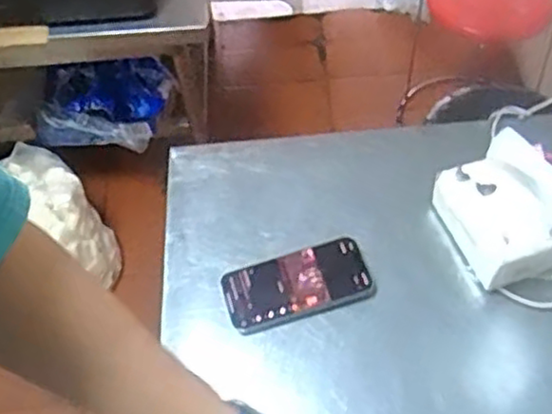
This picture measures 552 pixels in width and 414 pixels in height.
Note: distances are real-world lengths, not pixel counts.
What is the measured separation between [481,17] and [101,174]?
38.52 inches

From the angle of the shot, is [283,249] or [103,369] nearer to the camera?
[103,369]

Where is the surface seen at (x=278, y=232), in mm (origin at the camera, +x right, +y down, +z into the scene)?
(3, 27, 737)

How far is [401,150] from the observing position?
775 millimetres

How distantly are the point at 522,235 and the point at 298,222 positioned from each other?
0.228 metres

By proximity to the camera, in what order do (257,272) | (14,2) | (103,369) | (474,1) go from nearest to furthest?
1. (103,369)
2. (257,272)
3. (14,2)
4. (474,1)

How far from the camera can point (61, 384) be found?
0.441 m

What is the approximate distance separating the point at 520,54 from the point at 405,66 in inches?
12.75

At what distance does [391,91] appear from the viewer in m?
2.031

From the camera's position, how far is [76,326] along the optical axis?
431 millimetres

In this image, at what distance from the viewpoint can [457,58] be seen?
6.559ft

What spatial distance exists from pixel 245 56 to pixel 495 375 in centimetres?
170.2

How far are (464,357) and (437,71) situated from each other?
1.486 metres

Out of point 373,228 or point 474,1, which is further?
point 474,1

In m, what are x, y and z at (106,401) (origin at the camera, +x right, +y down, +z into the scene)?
(-0.106, 0.122, 0.443)

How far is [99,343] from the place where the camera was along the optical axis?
1.424 ft

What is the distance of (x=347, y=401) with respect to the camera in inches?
24.78

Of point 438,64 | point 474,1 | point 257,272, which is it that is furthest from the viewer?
point 438,64

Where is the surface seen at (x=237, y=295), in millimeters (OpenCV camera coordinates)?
(-38, 88, 692)

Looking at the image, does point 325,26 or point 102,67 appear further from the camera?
point 325,26

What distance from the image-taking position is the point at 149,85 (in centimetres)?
163.7

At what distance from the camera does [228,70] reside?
219.7 centimetres

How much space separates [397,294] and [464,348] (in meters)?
0.082
